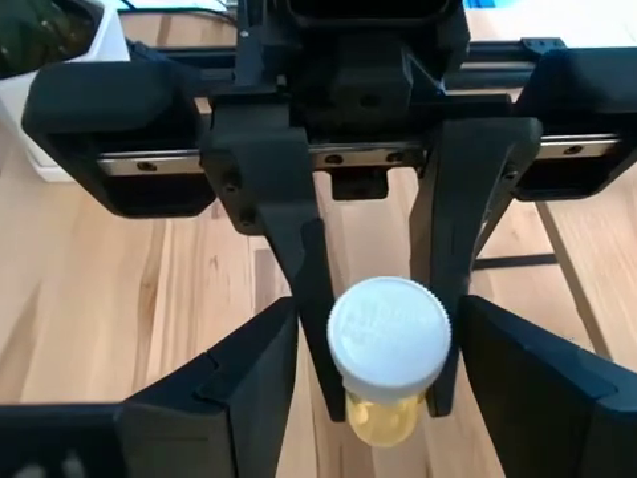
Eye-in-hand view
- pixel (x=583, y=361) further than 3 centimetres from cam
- Yes
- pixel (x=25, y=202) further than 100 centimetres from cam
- No
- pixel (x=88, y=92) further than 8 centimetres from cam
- Yes
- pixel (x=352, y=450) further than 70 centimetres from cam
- No
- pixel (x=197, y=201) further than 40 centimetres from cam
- No
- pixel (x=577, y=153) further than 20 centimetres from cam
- No
